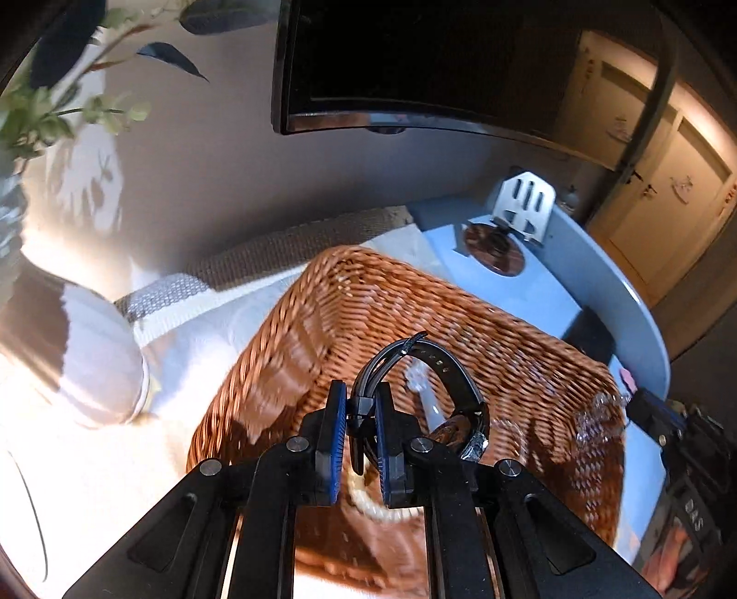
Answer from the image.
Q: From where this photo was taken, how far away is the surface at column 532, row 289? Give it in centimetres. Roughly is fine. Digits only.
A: 32
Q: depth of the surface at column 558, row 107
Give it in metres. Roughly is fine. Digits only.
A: 0.17
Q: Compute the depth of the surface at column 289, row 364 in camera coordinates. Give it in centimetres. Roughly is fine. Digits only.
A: 17
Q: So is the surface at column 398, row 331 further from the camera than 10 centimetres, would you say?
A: Yep.
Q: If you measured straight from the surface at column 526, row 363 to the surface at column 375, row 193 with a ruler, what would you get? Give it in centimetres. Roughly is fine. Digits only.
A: 24
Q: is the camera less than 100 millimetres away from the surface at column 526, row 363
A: Nope.
